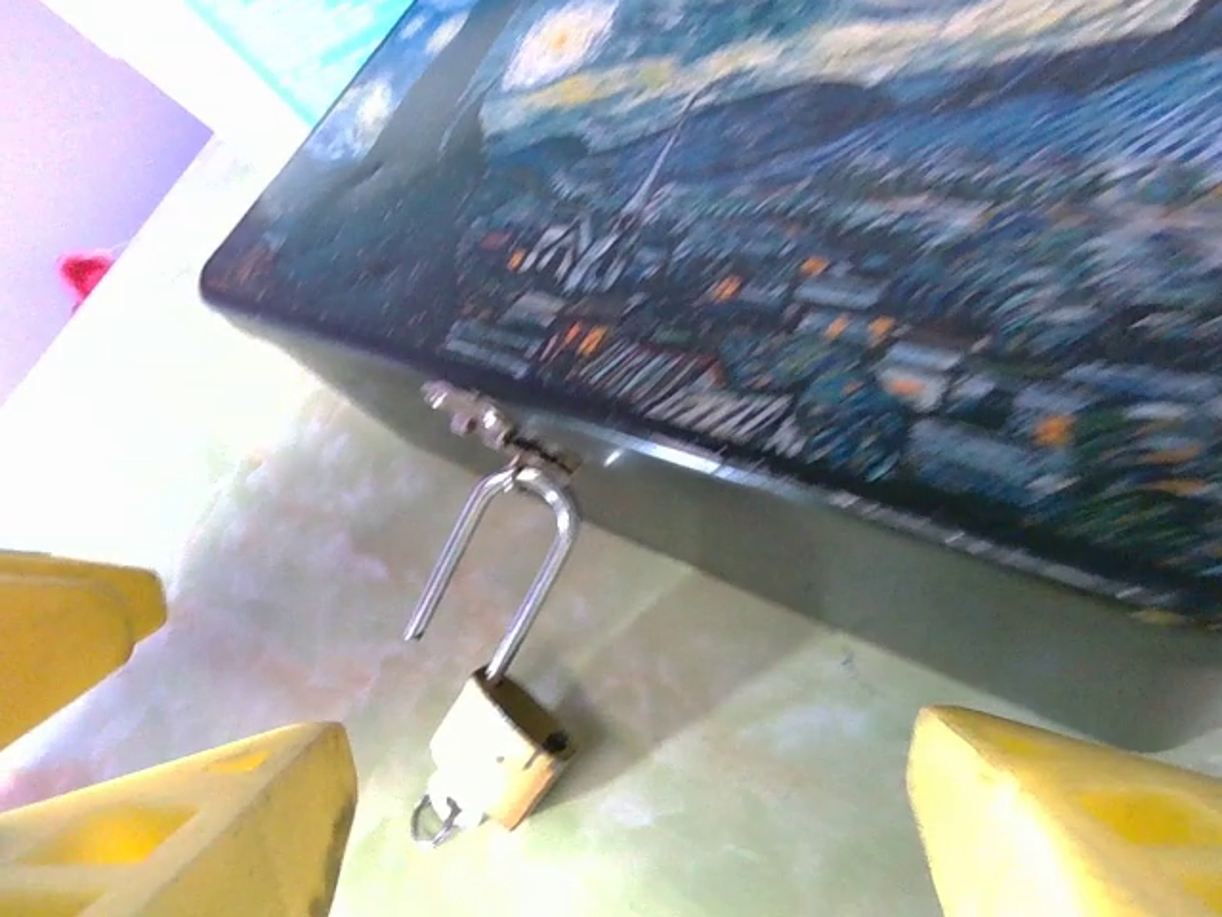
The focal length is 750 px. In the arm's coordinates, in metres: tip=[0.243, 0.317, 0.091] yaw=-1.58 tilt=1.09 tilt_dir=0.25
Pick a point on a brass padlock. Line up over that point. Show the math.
Brass padlock: at (499, 746)
Spot straight below the gripper: (805, 829)
Offset right in the image ≈ -0.061 m
Offset up in the image ≈ 0.019 m
Image right, in the arm's axes = (cos(yaw), sin(yaw)) = (cos(-1.58), sin(-1.58)) = (-0.009, -1.000)
Image up, in the arm's axes = (-sin(yaw), cos(yaw)) = (1.000, -0.009)
Move = offset right × image right + offset up × image up = -0.061 × (-0.009, -1.000) + 0.019 × (1.000, -0.009) = (0.020, 0.061) m
New position = tip + move = (0.243, 0.317) + (0.020, 0.061) = (0.263, 0.378) m
Distance to move = √(0.020² + 0.061²) = 0.064 m
Lined up before the move (within 0.02 m)? 0.064 ≥ 0.02, so no
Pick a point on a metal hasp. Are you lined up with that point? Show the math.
Metal hasp: at (537, 472)
Spot straight below the gripper: (805, 829)
Offset right in the image ≈ -0.028 m
Offset up in the image ≈ 0.061 m
Image right, in the arm's axes = (cos(yaw), sin(yaw)) = (cos(-1.58), sin(-1.58)) = (-0.009, -1.000)
Image up, in the arm's axes = (-sin(yaw), cos(yaw)) = (1.000, -0.009)
Move = offset right × image right + offset up × image up = -0.028 × (-0.009, -1.000) + 0.061 × (1.000, -0.009) = (0.061, 0.027) m
New position = tip + move = (0.243, 0.317) + (0.061, 0.027) = (0.304, 0.344) m
Distance to move = √(0.061² + 0.027²) = 0.067 m
Lined up (within 0.02 m)? 0.067 ≥ 0.02, so no
